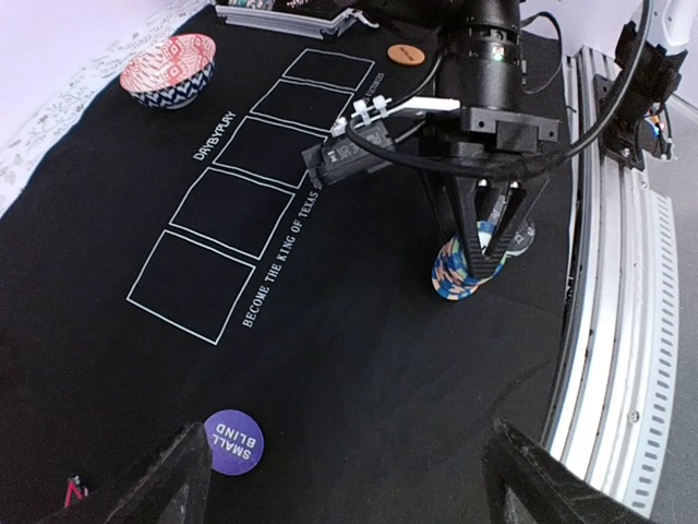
The distance between the lens and pixel (77, 153) is 354 mm.
The distance between the lens and pixel (236, 355) is 259 mm.
The distance between the lens and pixel (384, 36) is 459 mm.
